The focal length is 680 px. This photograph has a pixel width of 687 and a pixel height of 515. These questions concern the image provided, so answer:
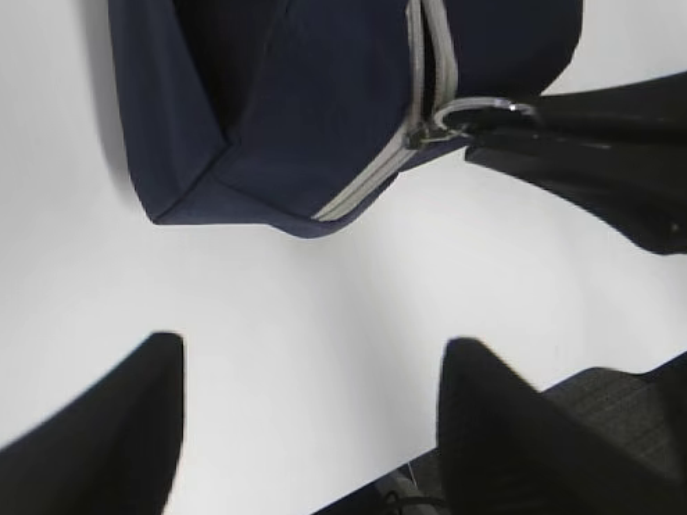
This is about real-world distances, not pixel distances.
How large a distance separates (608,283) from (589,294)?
0.83 inches

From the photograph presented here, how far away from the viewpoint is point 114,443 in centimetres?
8.0

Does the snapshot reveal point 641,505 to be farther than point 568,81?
No

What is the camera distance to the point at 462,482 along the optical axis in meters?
0.109

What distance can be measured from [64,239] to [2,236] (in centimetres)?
3.2

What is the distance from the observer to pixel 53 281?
0.375 m

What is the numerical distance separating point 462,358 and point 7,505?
0.068m

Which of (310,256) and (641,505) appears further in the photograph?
(310,256)

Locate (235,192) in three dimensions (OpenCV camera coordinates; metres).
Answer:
(-0.047, -0.028, 0.291)

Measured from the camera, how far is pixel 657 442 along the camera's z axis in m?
1.513

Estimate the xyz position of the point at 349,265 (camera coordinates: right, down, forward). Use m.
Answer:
(0.004, 0.005, 0.452)

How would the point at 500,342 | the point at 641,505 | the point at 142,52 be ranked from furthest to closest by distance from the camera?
1. the point at 500,342
2. the point at 142,52
3. the point at 641,505

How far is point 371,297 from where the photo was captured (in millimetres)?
456

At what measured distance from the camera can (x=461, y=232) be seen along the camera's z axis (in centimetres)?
49.0

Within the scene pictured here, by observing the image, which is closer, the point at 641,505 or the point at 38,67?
the point at 641,505

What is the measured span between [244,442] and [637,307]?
326 millimetres

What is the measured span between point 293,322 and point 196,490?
0.371ft

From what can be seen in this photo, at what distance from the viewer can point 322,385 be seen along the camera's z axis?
436 mm

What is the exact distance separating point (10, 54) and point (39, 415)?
20.2 centimetres

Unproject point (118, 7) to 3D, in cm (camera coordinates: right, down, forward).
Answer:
(-12.1, -13.4, 35.9)

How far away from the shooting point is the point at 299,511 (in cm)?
42.2

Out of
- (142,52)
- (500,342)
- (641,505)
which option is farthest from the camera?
(500,342)

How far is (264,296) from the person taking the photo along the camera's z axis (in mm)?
426
